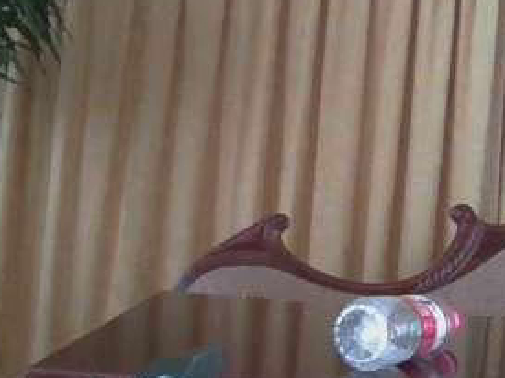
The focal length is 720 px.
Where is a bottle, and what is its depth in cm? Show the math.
Position in the image: (381, 333)
Endpoints: (396, 298), (399, 362)
Size in pixels = √((399 − 396)² + (362 − 298)²) = 64 px
Actual size ≈ 5.7 cm
Distance = focal length × actual size / size in pixels = 720 × 5.7 / 64 = 64.1 cm
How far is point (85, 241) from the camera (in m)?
2.688
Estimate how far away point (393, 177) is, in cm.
277.3
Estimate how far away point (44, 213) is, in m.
2.665
